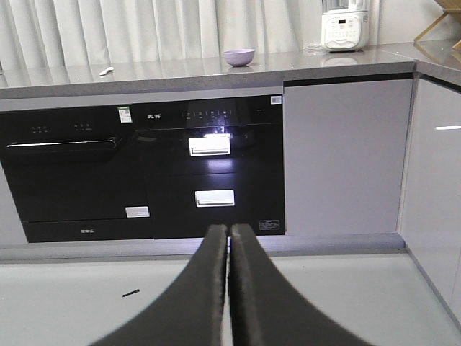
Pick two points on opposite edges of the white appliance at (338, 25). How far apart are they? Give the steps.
Physical size: about 19.1 cm
Opposite edges: (322, 25), (368, 25)
Size in the image = 368 - 322 = 46 px
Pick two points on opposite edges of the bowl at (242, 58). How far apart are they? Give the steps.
Physical size: about 11.0 cm
Opposite edges: (224, 58), (252, 58)
Size in the image = 252 - 224 = 28 px
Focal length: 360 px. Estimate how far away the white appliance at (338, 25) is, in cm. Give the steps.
Distance from the camera = focal length * physical size / size in the image = 360 * 19.1 / 46 = 149.5 cm
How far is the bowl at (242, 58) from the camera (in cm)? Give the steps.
Distance from the camera = focal length * physical size / size in the image = 360 * 11.0 / 28 = 141.4 cm
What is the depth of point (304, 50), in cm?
176.5
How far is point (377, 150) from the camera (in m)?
1.372
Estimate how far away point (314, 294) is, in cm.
140.1
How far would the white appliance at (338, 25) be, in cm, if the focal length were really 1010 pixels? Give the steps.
Distance from the camera = focal length * physical size / size in the image = 1010 * 19.1 / 46 = 419.4 cm
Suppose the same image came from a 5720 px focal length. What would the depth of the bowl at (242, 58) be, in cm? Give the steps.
Distance from the camera = focal length * physical size / size in the image = 5720 * 11.0 / 28 = 2247.1 cm
